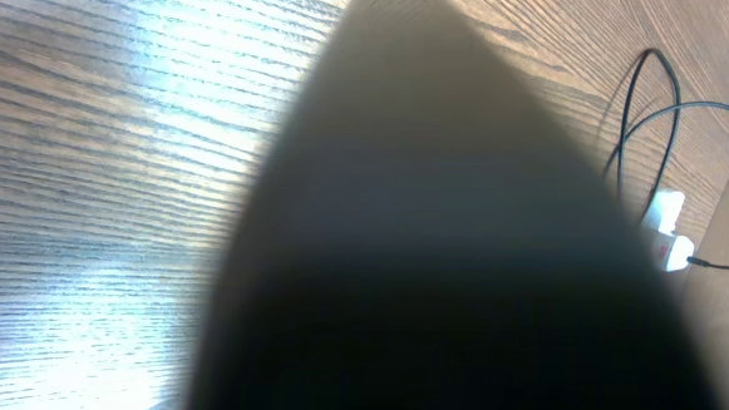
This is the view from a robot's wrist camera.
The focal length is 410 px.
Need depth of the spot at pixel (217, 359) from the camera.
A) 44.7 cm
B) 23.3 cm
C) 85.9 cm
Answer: B)
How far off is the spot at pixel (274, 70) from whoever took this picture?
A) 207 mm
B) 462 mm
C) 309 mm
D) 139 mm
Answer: A)
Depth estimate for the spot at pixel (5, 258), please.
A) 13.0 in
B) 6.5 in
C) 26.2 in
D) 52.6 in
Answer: B)
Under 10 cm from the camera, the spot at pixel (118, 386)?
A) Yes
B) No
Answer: B)
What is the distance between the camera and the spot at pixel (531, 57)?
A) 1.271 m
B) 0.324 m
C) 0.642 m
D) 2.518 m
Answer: B)
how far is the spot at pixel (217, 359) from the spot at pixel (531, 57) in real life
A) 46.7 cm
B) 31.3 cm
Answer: B)
